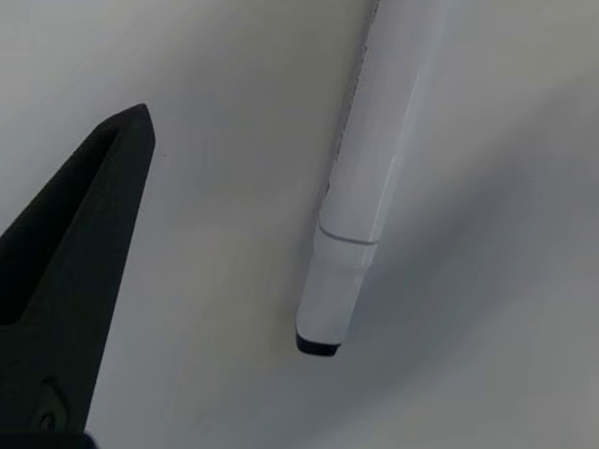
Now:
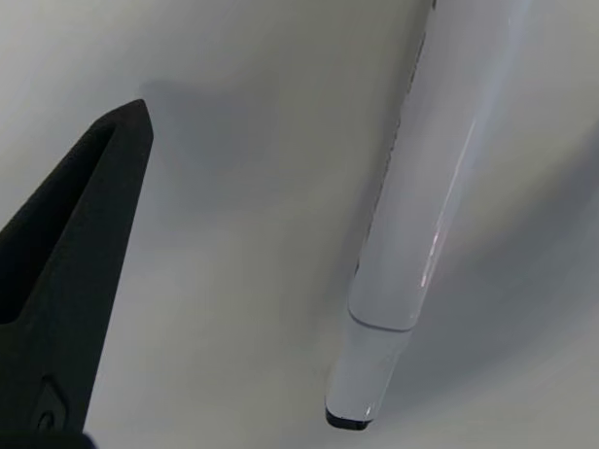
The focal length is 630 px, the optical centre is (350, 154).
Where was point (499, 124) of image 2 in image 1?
[445, 61]
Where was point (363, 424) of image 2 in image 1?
[332, 348]
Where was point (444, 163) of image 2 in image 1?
[403, 83]
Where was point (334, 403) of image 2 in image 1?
[305, 328]
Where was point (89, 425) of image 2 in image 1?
hidden
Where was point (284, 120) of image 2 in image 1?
[263, 57]
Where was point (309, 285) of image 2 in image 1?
[281, 218]
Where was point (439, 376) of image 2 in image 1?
[397, 310]
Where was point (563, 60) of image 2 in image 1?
[494, 5]
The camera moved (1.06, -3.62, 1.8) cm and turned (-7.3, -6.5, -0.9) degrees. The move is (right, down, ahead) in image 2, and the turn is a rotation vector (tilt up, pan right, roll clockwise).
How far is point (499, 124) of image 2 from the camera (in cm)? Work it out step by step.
Same point in image 1: (445, 61)
Lens distortion: small
With the camera's turn undone = (445, 61) rotated by (7.3, 6.5, 0.9) degrees = (526, -24)
Disparity in y = -24 - 124 = -148 px
Pixels from centre = -24 - 154 = -178 px
Depth = (focal length * move down - pixels from centre * move ahead) / disparity = (630 * (-3.62) - (-178) * 1.8) / (-148) = (-2280.6 - (-320.4)) / (-148) = -1960.2 / (-148) = 13.2 cm
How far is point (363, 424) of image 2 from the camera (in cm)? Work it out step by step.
Same point in image 1: (332, 348)
Lens distortion: small
With the camera's turn undone = (332, 348) rotated by (7.3, 6.5, 0.9) degrees = (401, 264)
Disparity in y = 264 - 424 = -160 px
Pixels from centre = 264 - 154 = 110 px
Depth = (focal length * move down - pixels from centre * move ahead) / disparity = (630 * (-3.62) - 110 * 1.8) / (-160) = (-2280.6 - 198) / (-160) = -2478.6 / (-160) = 15.5 cm
